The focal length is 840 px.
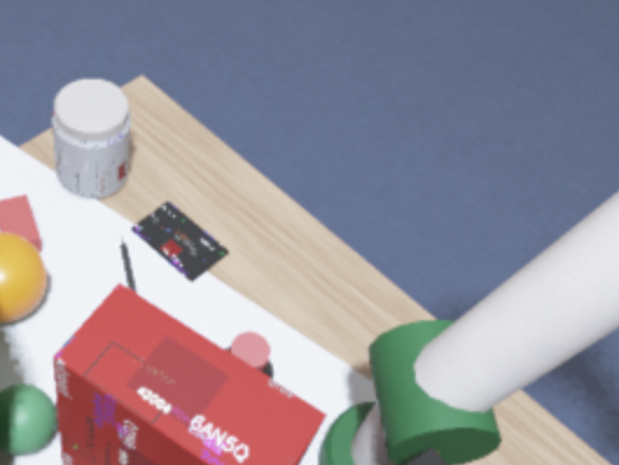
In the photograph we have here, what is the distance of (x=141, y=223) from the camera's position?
80.9cm

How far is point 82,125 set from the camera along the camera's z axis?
0.739 meters

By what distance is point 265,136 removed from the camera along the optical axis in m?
1.974

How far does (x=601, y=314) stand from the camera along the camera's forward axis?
475 millimetres

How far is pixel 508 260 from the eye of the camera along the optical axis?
189.6 centimetres
